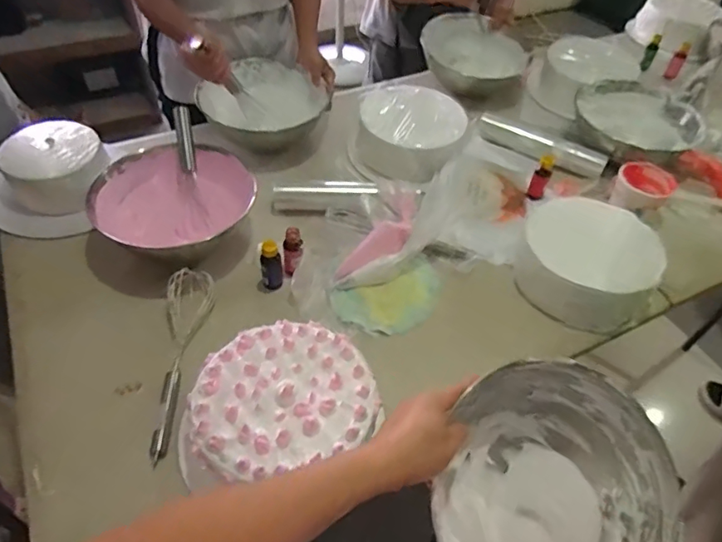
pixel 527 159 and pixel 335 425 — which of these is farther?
pixel 527 159

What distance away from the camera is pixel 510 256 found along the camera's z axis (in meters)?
0.857

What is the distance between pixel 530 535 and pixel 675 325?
1.269 meters

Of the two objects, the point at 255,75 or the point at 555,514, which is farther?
the point at 255,75

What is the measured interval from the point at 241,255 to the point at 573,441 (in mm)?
541

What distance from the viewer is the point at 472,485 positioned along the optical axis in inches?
20.35

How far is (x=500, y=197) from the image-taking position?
93.7 centimetres

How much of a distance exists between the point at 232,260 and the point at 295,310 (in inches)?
5.82

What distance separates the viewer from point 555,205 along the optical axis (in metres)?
0.833

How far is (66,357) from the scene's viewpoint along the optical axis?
64.0cm

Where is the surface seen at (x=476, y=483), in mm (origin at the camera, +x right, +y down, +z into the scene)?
(116, 213, 521)

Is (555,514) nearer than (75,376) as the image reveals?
Yes

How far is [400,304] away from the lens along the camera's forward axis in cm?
78.2

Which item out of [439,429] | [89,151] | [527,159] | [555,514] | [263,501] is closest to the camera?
[263,501]

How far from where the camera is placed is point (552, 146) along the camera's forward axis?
3.255 feet

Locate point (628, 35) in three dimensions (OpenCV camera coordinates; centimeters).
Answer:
(73.7, -64.9, 143.0)

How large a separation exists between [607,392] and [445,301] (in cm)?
26.5

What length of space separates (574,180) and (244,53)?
69.0cm

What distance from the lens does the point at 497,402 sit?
21.32 inches

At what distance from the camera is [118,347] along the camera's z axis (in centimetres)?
66.2

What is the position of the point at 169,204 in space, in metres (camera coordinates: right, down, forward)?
(-0.303, -0.105, 0.825)

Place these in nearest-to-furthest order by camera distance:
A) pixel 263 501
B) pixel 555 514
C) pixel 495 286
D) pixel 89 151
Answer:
pixel 263 501
pixel 555 514
pixel 495 286
pixel 89 151

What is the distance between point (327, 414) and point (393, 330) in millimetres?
207
